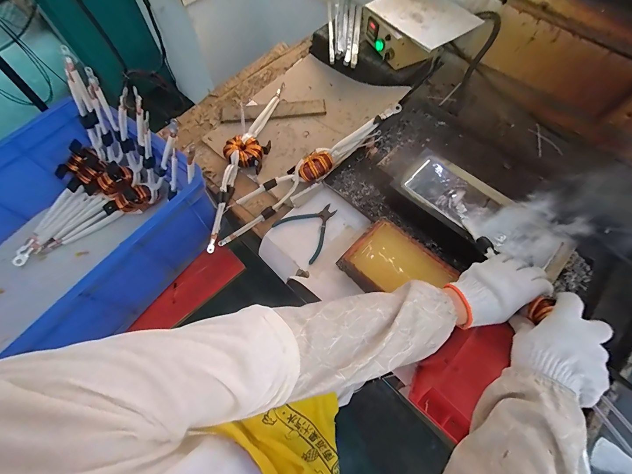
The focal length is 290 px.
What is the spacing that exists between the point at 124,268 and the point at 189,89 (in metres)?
1.280

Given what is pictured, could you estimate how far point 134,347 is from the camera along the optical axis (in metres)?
0.199

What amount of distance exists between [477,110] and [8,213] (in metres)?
1.236

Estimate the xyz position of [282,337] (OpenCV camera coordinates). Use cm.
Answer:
(-3.1, 9.3, 27.0)

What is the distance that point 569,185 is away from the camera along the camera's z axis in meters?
0.565

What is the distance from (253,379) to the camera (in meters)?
0.235

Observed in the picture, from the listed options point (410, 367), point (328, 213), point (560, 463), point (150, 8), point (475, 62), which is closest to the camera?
point (560, 463)

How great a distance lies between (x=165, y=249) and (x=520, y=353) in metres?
0.622

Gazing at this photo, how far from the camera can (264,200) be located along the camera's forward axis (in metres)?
0.728

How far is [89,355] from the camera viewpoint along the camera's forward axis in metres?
0.178

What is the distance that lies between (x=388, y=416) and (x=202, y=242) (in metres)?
1.024

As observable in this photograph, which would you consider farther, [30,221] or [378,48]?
[378,48]

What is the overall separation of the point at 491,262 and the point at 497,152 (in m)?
0.443

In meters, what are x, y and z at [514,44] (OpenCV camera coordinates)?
(0.544, -0.528, 0.797)

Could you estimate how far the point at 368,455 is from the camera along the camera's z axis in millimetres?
1132

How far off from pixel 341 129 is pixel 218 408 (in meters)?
0.743

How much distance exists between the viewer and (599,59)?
0.693 metres

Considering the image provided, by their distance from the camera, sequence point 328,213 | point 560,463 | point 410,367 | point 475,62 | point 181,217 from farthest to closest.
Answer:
point 475,62 > point 328,213 > point 181,217 > point 410,367 > point 560,463

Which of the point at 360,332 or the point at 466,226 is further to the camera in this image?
the point at 466,226

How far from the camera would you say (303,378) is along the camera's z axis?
28.7 centimetres

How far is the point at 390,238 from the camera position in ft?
1.899

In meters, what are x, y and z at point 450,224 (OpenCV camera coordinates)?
(0.267, -0.025, 0.577)

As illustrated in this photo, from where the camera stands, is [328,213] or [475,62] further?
[475,62]
